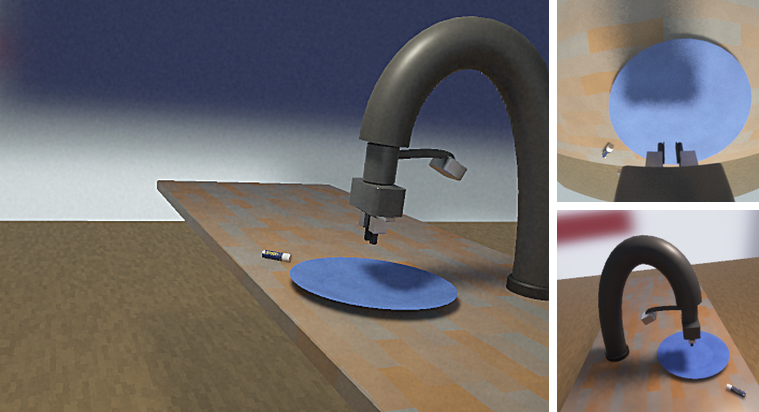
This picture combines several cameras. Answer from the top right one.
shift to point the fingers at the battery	Left: 12.9 cm / down: 9.3 cm.
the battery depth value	24.3 cm.
